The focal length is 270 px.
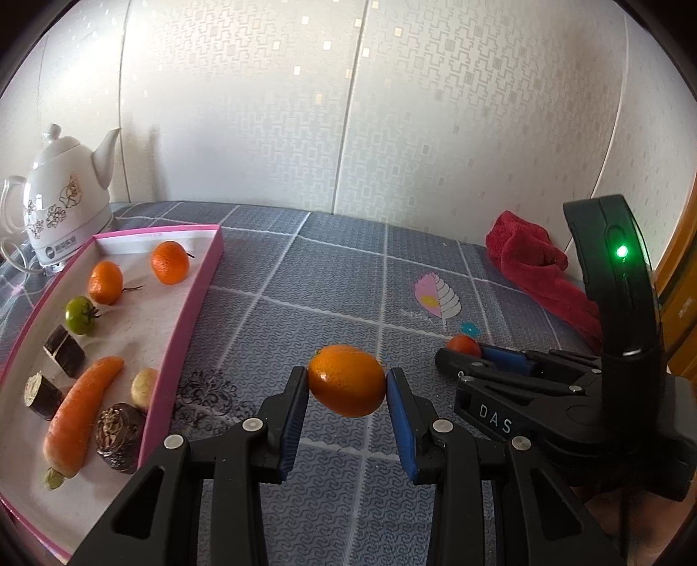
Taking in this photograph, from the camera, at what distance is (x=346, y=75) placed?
0.230m

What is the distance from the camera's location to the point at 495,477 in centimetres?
6.0

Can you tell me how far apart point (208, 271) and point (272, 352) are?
96 mm

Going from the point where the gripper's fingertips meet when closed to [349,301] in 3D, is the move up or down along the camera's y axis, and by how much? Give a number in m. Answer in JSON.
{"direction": "up", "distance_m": 0.036}

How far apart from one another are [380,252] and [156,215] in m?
0.321

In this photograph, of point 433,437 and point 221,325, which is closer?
point 433,437

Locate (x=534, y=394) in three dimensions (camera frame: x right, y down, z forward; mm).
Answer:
(80, 38, 88)

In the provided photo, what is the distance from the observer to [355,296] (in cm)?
23.6

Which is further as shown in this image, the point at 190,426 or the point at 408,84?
the point at 408,84

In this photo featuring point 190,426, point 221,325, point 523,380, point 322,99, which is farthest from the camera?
point 322,99

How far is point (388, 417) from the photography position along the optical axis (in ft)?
0.517

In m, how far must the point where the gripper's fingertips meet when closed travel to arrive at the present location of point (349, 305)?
0.102

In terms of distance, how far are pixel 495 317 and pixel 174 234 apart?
0.345 meters

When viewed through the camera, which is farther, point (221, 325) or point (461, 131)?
point (461, 131)

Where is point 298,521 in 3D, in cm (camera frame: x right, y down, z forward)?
(-2.5, 11.3, 10.3)

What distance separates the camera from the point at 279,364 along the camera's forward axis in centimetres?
17.5

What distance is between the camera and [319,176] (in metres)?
0.326

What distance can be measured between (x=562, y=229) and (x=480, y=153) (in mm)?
195

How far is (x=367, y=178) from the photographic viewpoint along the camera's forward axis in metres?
0.322

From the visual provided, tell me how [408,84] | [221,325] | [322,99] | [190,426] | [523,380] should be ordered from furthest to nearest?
1. [322,99]
2. [408,84]
3. [221,325]
4. [190,426]
5. [523,380]

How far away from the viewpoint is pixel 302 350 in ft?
0.611

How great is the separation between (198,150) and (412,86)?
0.301m

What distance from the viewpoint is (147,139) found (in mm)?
276

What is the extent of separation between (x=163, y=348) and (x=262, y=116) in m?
0.294

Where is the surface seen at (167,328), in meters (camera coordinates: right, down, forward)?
(-0.141, 0.019, 0.177)

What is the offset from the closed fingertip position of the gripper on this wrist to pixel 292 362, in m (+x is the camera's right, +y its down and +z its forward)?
(-0.036, 0.006, 0.048)

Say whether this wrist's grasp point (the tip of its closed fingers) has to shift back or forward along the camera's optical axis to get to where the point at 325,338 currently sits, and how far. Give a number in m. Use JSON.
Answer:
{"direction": "forward", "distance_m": 0.067}
